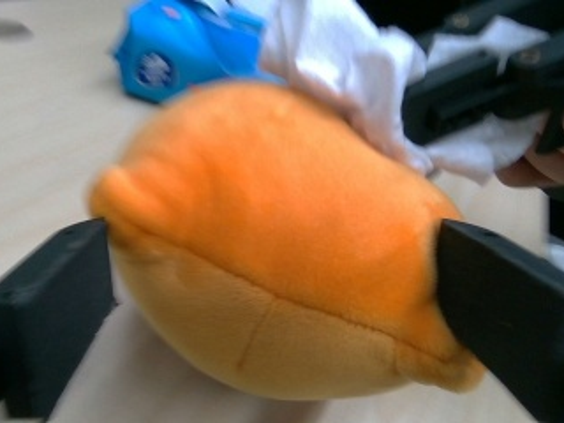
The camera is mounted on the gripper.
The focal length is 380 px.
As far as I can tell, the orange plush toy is 0.09 metres from the camera.
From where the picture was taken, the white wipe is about 0.10 metres away.
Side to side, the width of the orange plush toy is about 0.10 metres.
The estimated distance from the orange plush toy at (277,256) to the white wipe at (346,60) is 0.06 metres.
